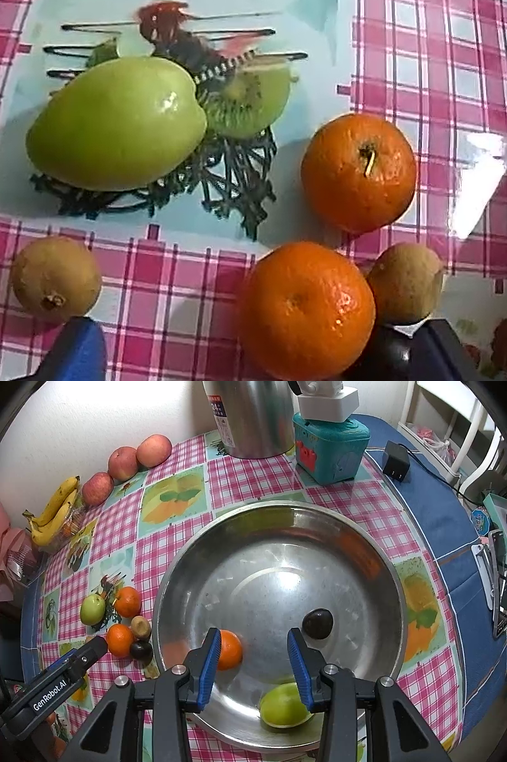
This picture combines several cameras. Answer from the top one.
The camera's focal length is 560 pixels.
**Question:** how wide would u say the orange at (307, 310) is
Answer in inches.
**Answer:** Approximately 1.5 inches.

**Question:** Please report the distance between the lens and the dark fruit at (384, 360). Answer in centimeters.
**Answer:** Approximately 15.4 centimeters.

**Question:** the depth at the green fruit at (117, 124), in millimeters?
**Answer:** Approximately 152 millimeters.

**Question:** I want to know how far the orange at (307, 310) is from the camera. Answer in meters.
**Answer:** Approximately 0.145 meters.

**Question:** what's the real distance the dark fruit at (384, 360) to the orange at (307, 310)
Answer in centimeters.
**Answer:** Approximately 3.2 centimeters.

